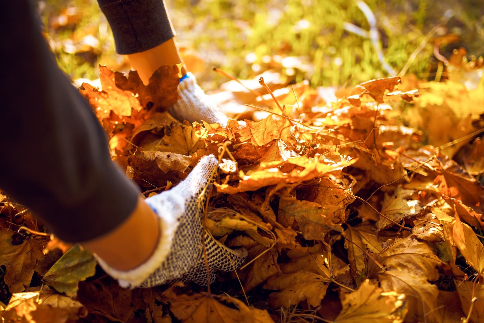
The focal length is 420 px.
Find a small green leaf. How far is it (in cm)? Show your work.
Position in the image: (70, 270)
Opposite edges: (50, 286), (90, 253)
Size in pixels = sqrt((90 - 50)**2 + (286 - 253)**2) = 52 px
Physical size ~ 6.0 cm
Distance from the camera = focal length * physical size / size in pixels = 420 * 6.0 / 52 = 48.5 cm
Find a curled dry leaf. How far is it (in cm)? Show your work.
Position in the image: (287, 176)
Opposite edges: (217, 188), (350, 159)
Size in pixels = sqrt((350 - 217)**2 + (188 - 159)**2) = 136 px
Physical size ~ 15.7 cm
Distance from the camera = focal length * physical size / size in pixels = 420 * 15.7 / 136 = 48.5 cm
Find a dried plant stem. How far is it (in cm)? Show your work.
Position in the image: (282, 116)
Opposite edges: (246, 104), (319, 130)
Size in pixels = sqrt((319 - 246)**2 + (130 - 104)**2) = 77 px
Physical size ~ 10.1 cm
Distance from the camera = focal length * physical size / size in pixels = 420 * 10.1 / 77 = 55.1 cm
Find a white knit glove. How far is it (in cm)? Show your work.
Position in the image: (181, 236)
Opposite edges: (159, 284), (216, 159)
Size in pixels = sqrt((216 - 159)**2 + (284 - 159)**2) = 137 px
Physical size ~ 15.1 cm
Distance from the camera = focal length * physical size / size in pixels = 420 * 15.1 / 137 = 46.3 cm
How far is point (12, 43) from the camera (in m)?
0.345
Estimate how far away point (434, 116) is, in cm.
77.2
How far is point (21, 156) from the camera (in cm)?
35.0
